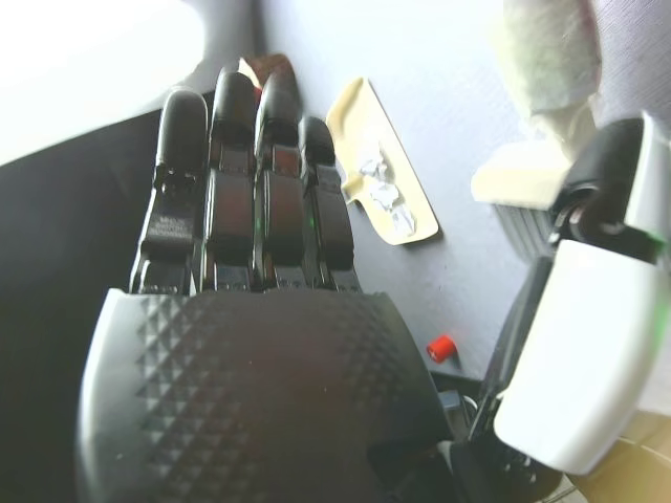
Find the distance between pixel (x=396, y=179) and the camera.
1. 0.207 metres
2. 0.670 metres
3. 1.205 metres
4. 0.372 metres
4

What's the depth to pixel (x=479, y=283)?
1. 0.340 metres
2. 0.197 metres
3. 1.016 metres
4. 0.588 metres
1

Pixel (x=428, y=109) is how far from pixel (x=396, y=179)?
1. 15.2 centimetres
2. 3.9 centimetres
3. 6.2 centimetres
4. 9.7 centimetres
4

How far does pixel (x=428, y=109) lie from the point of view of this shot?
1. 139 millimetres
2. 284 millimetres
2

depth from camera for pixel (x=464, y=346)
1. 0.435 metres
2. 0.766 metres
1

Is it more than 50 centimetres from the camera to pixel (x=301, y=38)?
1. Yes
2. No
2

